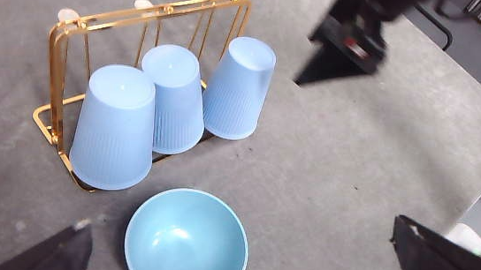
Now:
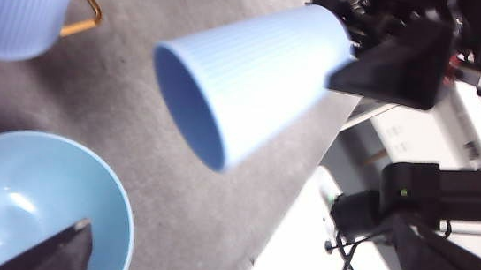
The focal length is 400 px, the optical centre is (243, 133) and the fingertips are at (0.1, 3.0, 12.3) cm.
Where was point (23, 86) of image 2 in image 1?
[187, 172]
